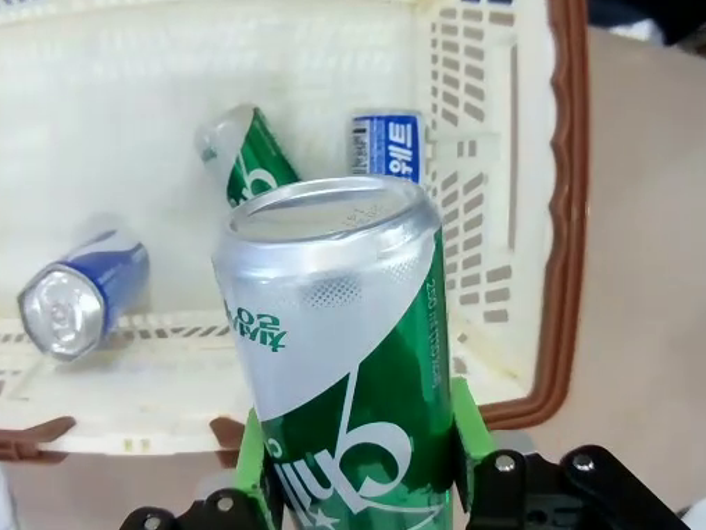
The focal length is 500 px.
Which is farther away in this picture, the spot at pixel (366, 233) or the spot at pixel (691, 84)? Answer: Looking at the spot at pixel (366, 233) and the spot at pixel (691, 84), the one further back is the spot at pixel (691, 84).
what is distance of the spot at pixel (567, 493) to the camera Answer: From where the picture was taken, the spot at pixel (567, 493) is about 10.0 centimeters away.
Estimate how far from the lens the spot at pixel (102, 89) is. Answer: Measured from the camera, the spot at pixel (102, 89) is 31.9 centimeters away.
How far from the camera would you say the spot at pixel (330, 111) is? Answer: The spot at pixel (330, 111) is at a depth of 36.5 centimeters.
How far do you reckon the spot at pixel (567, 493) is from the spot at pixel (619, 223)? Answer: The 3D distance between the spot at pixel (567, 493) and the spot at pixel (619, 223) comes to 43.1 centimeters.
Does the spot at pixel (513, 192) sit beyond the 40 centimeters mark from the camera? (Y/N) Answer: N.
The spot at pixel (619, 223) is how far from the camera? Answer: The spot at pixel (619, 223) is at a depth of 45.9 centimeters.
